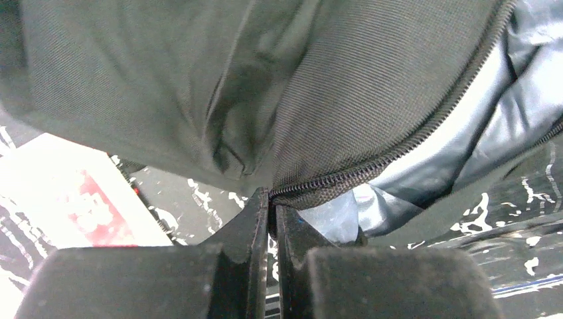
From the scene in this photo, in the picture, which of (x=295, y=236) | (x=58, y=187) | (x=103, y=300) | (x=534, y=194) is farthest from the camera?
(x=58, y=187)

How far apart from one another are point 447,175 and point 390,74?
198mm

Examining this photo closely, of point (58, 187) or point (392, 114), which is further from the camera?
point (58, 187)

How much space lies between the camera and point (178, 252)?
0.110ft

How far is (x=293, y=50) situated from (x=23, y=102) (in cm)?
21.4

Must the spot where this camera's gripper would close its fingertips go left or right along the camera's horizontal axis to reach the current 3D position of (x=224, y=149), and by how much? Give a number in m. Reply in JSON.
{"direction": "left", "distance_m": 0.044}

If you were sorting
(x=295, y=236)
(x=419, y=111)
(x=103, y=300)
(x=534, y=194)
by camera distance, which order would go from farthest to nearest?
(x=534, y=194) → (x=419, y=111) → (x=295, y=236) → (x=103, y=300)

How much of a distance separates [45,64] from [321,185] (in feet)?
0.744

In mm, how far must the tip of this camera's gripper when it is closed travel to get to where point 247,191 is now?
141

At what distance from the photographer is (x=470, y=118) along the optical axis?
0.251 metres

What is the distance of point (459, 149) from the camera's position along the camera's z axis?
261mm

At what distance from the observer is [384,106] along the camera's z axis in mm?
118

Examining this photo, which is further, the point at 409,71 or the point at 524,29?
the point at 524,29

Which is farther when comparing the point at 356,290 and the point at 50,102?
the point at 50,102

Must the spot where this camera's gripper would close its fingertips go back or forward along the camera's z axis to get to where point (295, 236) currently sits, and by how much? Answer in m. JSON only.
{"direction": "back", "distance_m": 0.064}

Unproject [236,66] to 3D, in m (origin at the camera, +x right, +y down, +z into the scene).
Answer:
(-0.031, -0.073, 0.218)

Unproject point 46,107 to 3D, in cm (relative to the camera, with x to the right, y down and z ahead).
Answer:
(-18.1, -4.3, 22.4)

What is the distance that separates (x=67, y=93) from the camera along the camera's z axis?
21.9 cm

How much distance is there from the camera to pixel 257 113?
24.5 centimetres

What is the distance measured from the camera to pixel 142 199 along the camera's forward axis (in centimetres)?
32.4

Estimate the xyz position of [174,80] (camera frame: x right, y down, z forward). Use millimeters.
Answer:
(-81, -65, 229)

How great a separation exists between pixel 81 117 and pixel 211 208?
0.501 ft

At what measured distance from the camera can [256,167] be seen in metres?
0.266

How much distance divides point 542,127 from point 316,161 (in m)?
0.231

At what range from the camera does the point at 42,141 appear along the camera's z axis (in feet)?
0.998

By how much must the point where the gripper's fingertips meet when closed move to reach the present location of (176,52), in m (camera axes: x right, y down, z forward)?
(-0.075, -0.103, 0.072)

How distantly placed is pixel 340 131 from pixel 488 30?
2.67 inches
